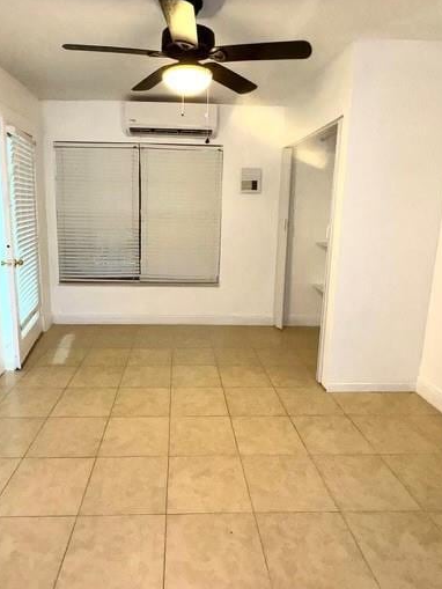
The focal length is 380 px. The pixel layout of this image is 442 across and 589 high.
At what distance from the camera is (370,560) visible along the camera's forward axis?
5.35 feet

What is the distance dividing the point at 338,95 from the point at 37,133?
9.32 ft

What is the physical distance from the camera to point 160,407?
2.63 metres

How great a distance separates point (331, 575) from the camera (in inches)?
61.0

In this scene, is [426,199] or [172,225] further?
[172,225]

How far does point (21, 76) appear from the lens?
299 centimetres

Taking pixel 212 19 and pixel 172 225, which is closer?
pixel 212 19

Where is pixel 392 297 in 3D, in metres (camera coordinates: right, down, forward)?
(1.23, 0.01, 2.87)

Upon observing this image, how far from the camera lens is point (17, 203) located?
296 centimetres

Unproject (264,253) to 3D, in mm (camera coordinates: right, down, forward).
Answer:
(471, -477, 4328)

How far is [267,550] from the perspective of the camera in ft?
5.35

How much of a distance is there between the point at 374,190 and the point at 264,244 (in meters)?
1.76

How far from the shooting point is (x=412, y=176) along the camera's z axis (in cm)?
266

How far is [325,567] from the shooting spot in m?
1.58

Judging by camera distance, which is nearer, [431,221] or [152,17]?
[152,17]

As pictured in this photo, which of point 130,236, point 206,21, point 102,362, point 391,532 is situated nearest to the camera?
point 391,532

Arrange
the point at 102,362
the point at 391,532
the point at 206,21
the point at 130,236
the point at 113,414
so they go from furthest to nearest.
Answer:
1. the point at 130,236
2. the point at 102,362
3. the point at 113,414
4. the point at 206,21
5. the point at 391,532

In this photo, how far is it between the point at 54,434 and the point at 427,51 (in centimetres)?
338

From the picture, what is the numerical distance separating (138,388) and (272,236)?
2.32 metres

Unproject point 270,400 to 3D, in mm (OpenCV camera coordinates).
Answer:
(338, 756, 2813)

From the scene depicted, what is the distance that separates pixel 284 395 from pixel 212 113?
110 inches

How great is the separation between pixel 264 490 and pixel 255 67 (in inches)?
112

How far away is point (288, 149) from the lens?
395cm
